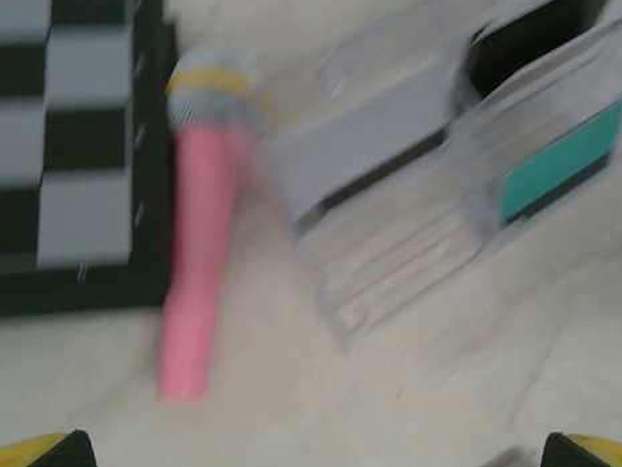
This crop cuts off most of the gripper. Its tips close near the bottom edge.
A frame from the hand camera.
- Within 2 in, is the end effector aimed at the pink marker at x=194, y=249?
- no
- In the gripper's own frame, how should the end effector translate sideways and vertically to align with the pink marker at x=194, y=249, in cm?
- left: 5.7 cm, down: 3.2 cm
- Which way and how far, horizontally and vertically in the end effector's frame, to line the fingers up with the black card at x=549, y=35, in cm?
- right: 11.0 cm, up: 6.2 cm
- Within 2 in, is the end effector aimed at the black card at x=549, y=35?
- no
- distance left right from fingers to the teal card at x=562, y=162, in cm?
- right: 13.0 cm
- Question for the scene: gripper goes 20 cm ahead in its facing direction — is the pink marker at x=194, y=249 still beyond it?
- no
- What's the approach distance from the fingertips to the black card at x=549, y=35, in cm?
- 19.9 cm
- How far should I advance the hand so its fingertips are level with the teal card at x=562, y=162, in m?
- 0.200 m
